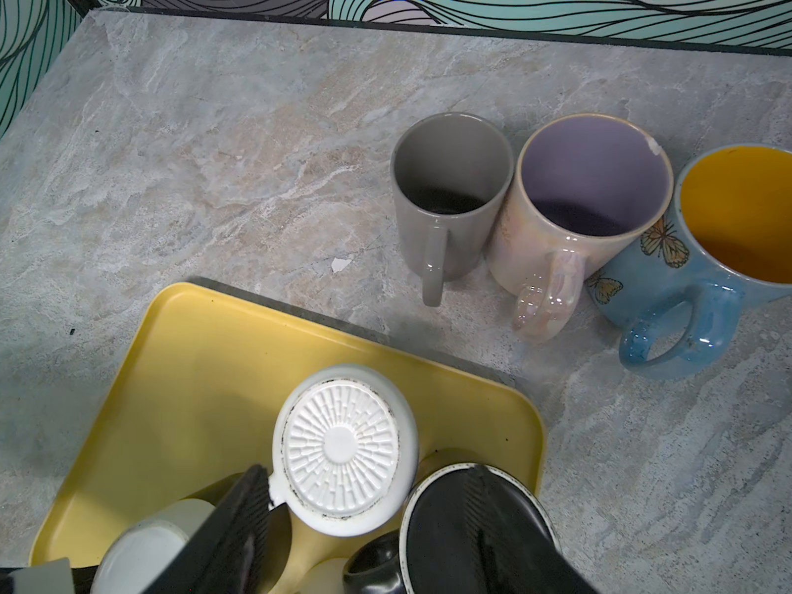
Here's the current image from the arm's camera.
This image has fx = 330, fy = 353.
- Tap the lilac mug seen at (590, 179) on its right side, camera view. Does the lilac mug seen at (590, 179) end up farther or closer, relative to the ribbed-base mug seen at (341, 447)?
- Closer.
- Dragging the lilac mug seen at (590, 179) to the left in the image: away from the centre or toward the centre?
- Toward the centre.
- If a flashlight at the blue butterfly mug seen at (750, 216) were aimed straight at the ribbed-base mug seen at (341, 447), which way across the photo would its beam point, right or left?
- Left.
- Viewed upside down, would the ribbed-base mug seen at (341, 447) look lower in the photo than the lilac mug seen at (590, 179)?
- No.
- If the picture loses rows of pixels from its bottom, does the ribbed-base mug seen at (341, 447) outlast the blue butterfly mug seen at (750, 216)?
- No.
